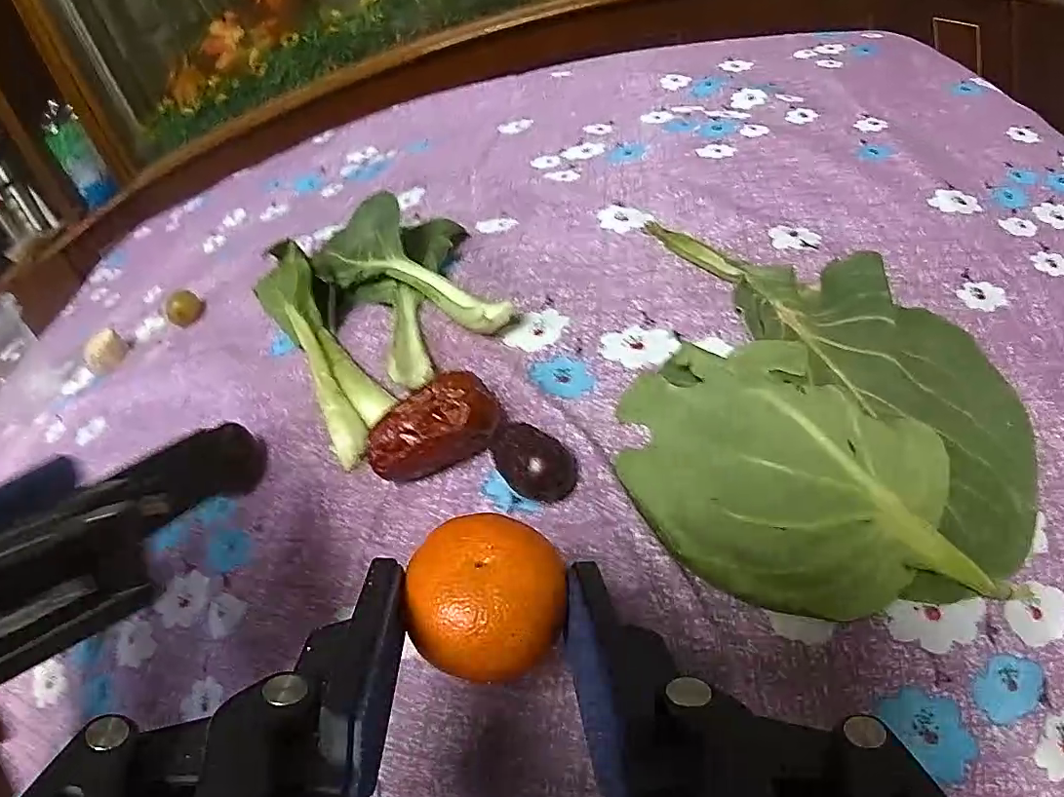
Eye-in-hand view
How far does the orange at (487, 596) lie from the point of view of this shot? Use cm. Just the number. 10.6
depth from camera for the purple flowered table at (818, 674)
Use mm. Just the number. 111
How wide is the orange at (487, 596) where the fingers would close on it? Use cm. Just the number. 3.1
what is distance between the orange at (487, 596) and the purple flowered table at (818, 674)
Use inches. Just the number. 3.1
